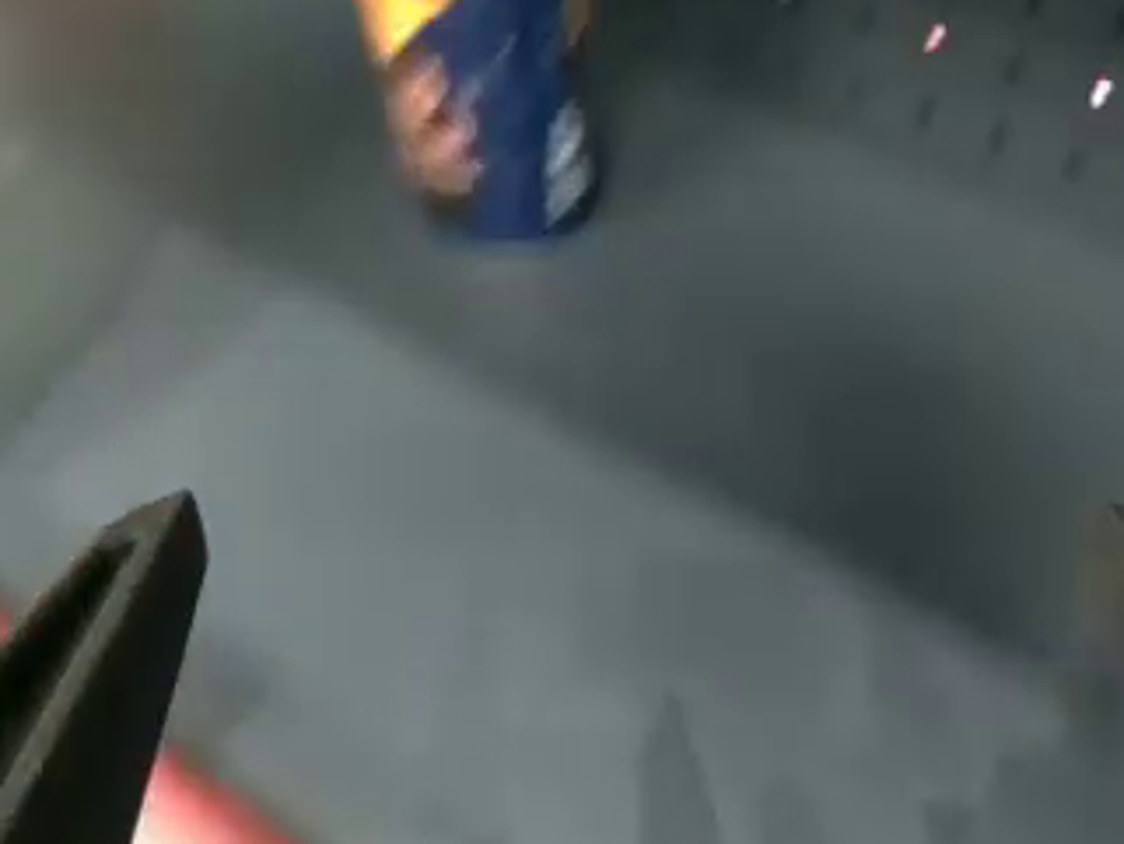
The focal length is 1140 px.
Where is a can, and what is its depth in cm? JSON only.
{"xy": [470, 5], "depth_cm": 30.3}
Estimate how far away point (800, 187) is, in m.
0.405
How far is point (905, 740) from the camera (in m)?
0.309
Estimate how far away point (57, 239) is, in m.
0.435
